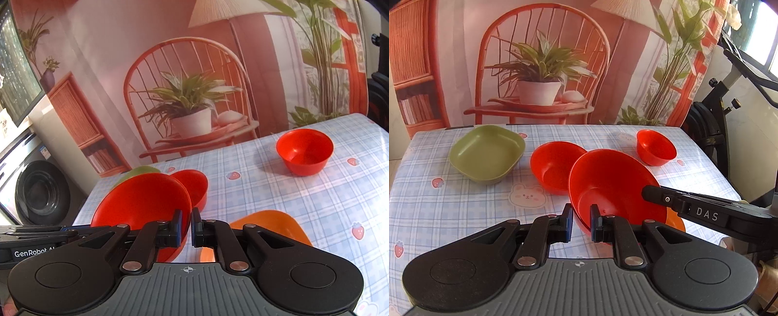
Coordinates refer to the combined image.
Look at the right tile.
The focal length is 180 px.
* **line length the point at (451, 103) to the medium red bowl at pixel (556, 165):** 430 millimeters
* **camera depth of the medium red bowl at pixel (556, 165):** 356 millimeters
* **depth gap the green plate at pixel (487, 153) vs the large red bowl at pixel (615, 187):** 140 millimeters
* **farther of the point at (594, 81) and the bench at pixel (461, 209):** the point at (594, 81)
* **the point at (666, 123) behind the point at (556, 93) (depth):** 248 millimeters
